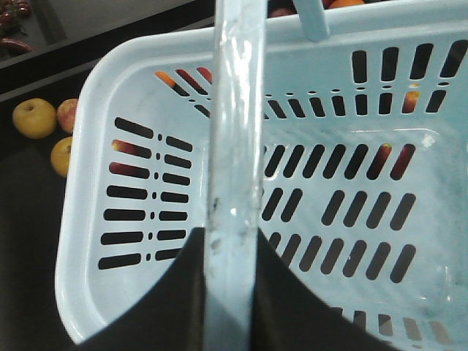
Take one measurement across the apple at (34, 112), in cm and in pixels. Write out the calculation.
Real size ≈ 7.9 cm
Edge pixels: (34, 98), (34, 138)
Apparent size = 138 - 98 = 40 px
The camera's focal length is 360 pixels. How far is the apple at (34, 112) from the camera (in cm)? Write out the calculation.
Distance from the camera = focal length · real size / apparent size = 360 · 7.9 / 40 = 71.1 cm
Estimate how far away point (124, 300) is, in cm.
24.9
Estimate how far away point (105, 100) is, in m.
0.243
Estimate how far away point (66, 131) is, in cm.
74.3
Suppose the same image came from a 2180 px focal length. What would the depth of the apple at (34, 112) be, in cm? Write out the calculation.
Distance from the camera = focal length · real size / apparent size = 2180 · 7.9 / 40 = 430.6 cm
